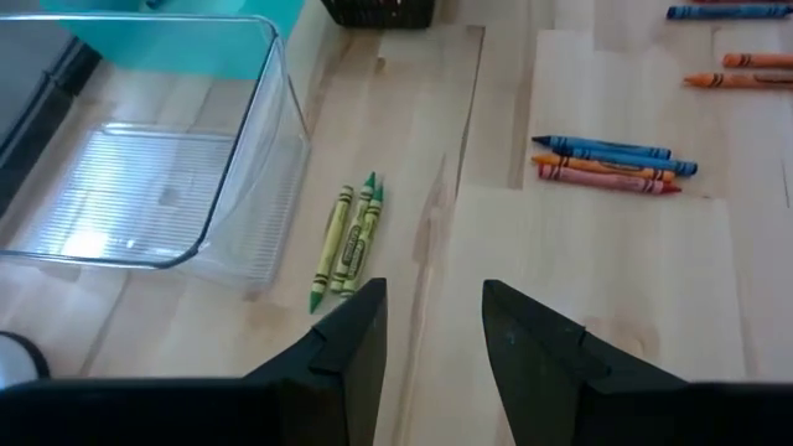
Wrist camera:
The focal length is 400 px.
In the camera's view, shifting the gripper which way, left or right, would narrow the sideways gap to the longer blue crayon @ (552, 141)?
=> Right
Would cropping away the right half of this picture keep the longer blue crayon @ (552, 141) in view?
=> No
